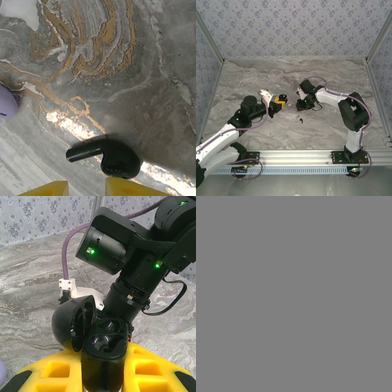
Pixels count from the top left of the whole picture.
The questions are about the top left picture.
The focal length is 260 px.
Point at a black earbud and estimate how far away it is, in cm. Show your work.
Location: (109, 157)
Endpoints: (77, 144), (140, 167)
Size in pixels = sqrt((140 - 77)**2 + (167 - 144)**2) = 67 px
Physical size ~ 3.0 cm
Distance = focal length * physical size / size in pixels = 260 * 3.0 / 67 = 11.6 cm
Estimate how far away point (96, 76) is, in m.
0.11
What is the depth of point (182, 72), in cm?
9.3
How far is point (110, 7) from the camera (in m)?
0.10
